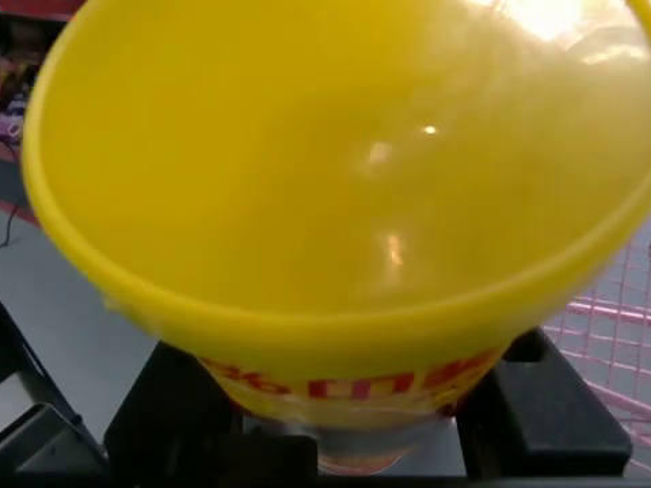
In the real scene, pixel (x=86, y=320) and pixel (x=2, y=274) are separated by 1.2 ft, point to point.
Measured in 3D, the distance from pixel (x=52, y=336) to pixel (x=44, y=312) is 0.3 ft.
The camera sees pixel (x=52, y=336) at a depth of 4.0 ft.
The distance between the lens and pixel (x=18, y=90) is 3.2 ft.
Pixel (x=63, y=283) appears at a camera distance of 4.3 ft.
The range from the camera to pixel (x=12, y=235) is 4.6 ft.
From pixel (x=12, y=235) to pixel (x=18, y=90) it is 2.1 ft.
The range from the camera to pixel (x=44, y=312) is 4.2 ft.
